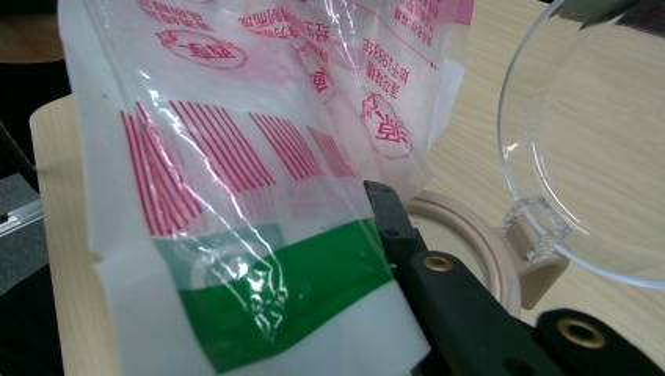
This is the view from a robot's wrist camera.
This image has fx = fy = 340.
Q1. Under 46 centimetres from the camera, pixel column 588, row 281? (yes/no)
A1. Yes

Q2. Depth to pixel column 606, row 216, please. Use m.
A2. 0.232

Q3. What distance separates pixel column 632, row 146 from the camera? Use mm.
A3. 268

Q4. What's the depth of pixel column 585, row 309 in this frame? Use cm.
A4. 19.6

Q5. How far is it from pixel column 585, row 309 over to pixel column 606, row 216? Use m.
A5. 0.075

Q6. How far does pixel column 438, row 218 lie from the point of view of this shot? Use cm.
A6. 13.1

